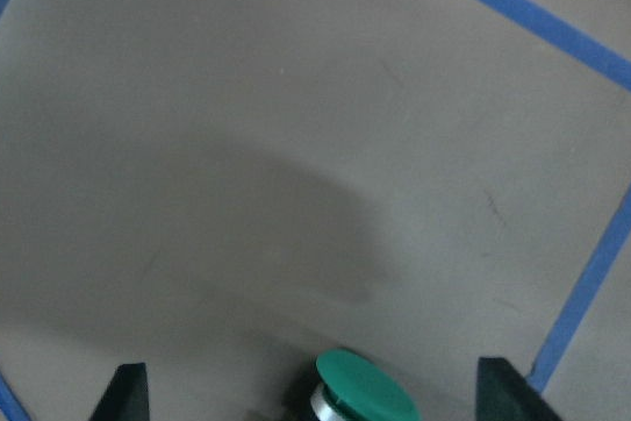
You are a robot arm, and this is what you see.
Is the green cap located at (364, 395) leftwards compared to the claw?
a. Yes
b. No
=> b
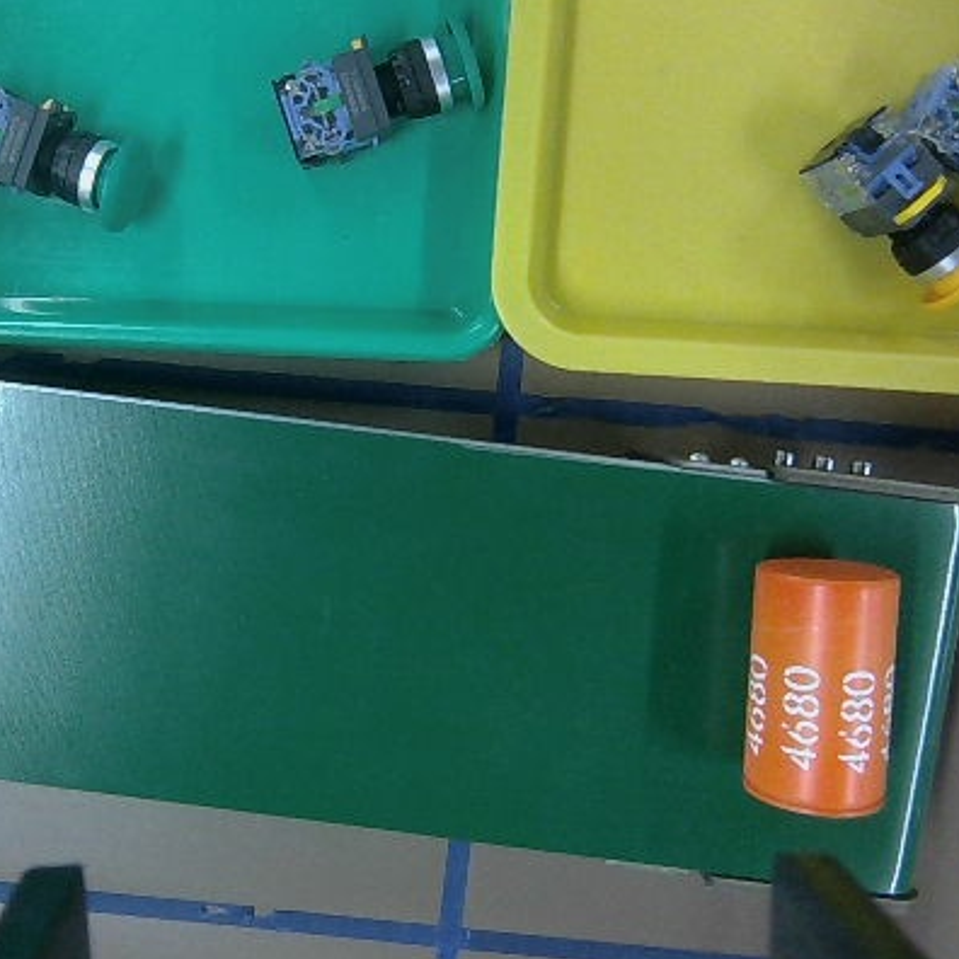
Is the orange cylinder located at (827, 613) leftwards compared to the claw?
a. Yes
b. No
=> b
